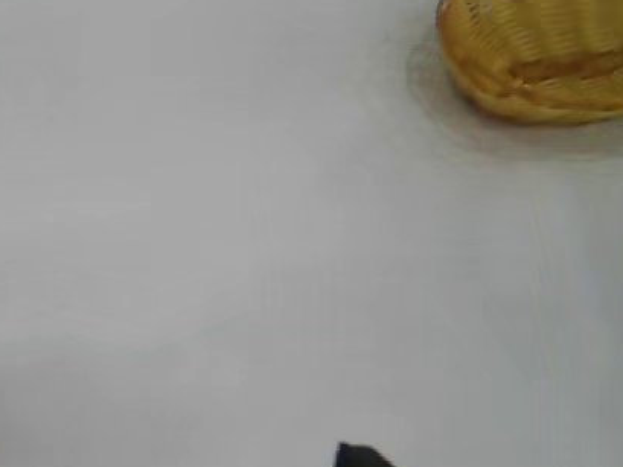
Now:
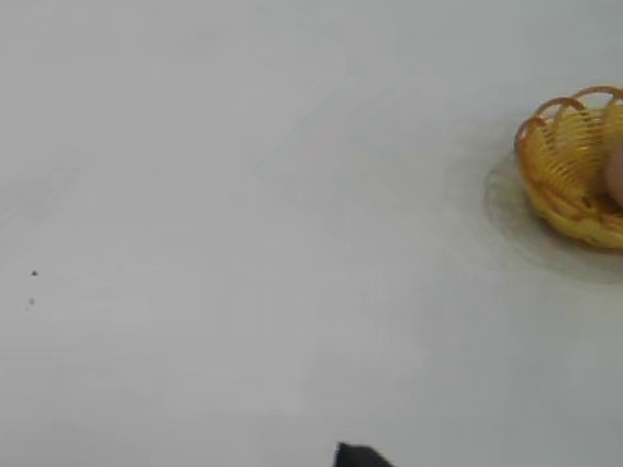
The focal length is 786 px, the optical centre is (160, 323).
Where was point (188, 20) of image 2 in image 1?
out of view
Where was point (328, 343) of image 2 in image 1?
[256, 253]
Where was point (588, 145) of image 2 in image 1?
[512, 8]
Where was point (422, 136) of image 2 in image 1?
[340, 13]
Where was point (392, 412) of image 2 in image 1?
[326, 321]
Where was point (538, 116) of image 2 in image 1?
out of view
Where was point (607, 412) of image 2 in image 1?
[539, 297]
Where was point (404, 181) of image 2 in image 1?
[323, 66]
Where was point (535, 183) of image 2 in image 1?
[459, 61]
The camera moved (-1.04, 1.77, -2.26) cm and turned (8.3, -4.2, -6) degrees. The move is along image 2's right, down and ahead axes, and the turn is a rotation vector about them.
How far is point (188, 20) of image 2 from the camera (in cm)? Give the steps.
Same point in image 1: out of view, so can't triangulate
Depth ≈ 56.4 cm
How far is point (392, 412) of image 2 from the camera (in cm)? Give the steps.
Same point in image 1: (326, 321)
Lens distortion: small
Without the rotation = (326, 321) rotated by (-8.3, 4.2, 6) degrees = (383, 458)
Shift in y = 458 - 412 = 46 px
Pixels from centre = 458 - 323 = 135 px
Depth = (focal length · move down - pixels from centre · move ahead) / shift = (786 · 1.77 - 135 · (-2.26)) / 46 = (1391.22 - (-305.1)) / 46 = 1696.32 / 46 = 36.9 cm
